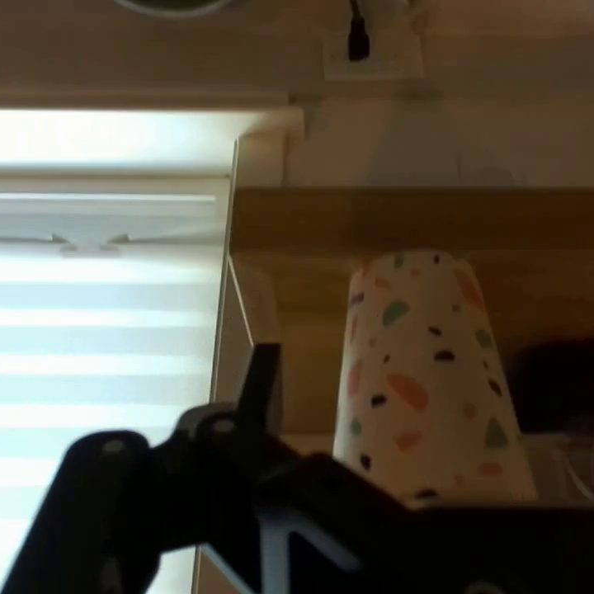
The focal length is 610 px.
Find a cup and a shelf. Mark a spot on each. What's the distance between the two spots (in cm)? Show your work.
Cup: at (424, 380), depth ≈ 22.8 cm
Shelf: at (539, 219), depth ≈ 27.8 cm
Offset across the image ≈ 9.1 cm
Depth offset = 27.8 − 22.8 = 5.0 cm
Distance = √(offset across the image² + depth offset²) = √(9.1² + 5.0²) = 10.4 cm
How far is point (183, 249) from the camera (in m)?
0.737
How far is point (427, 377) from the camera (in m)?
0.229
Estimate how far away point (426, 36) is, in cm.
79.4
